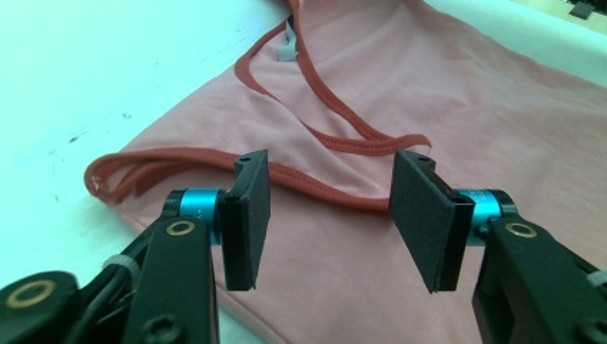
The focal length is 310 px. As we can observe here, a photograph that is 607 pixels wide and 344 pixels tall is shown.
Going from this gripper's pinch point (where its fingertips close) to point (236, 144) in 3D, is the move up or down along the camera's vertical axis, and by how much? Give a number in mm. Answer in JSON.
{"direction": "up", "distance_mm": 22}

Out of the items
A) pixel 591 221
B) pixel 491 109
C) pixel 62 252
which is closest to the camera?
pixel 62 252

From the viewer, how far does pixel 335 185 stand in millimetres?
172

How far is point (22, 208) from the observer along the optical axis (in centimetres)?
15.3

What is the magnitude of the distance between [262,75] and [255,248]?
0.570ft

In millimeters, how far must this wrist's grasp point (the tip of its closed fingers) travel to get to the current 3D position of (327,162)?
66

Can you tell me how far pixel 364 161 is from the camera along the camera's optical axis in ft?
0.61

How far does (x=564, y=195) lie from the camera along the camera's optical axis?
0.19m

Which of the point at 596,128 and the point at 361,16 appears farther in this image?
the point at 361,16

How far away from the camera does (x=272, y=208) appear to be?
0.17 meters

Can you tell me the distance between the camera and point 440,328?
0.447ft

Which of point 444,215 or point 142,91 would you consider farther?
point 142,91

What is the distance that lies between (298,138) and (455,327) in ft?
0.40

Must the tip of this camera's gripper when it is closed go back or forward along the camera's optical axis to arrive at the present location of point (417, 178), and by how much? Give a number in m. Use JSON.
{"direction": "back", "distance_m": 0.021}

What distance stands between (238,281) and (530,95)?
0.903 ft

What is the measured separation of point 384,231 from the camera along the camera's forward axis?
0.537 feet

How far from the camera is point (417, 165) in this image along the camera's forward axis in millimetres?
94

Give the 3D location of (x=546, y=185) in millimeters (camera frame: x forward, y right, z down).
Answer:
(193, 153, 9)

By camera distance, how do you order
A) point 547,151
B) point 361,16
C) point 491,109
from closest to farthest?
point 547,151 < point 491,109 < point 361,16

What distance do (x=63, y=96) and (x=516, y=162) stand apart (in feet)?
0.99

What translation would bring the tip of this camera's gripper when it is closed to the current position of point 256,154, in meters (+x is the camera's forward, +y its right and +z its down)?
(-0.004, -0.026, -0.013)

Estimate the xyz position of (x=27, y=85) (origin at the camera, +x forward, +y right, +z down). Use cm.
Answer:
(20.5, -18.3, -5.7)

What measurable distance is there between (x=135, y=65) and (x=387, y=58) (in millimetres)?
203

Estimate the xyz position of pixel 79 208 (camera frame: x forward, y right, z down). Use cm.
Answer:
(15.5, -11.2, 1.9)

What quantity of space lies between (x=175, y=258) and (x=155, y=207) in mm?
107

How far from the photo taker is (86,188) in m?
0.16
